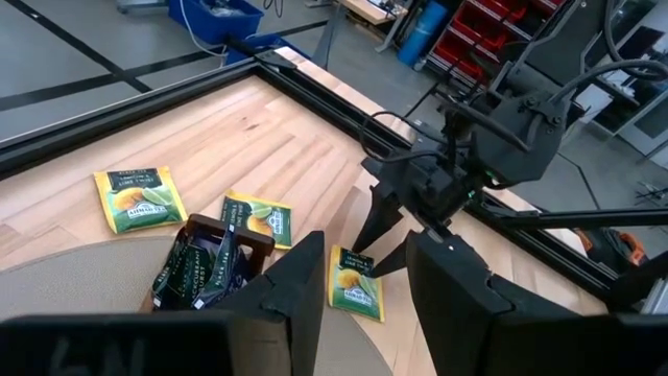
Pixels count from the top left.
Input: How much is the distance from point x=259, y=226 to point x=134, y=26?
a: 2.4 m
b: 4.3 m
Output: a
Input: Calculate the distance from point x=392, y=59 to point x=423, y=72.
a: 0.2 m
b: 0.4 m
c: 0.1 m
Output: b
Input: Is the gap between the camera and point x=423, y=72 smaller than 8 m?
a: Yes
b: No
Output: a
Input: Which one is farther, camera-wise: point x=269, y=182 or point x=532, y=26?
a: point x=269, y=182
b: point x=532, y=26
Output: b
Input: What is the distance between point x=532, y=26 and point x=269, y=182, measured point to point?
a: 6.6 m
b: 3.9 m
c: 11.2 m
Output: b
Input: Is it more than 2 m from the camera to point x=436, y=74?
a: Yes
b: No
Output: a
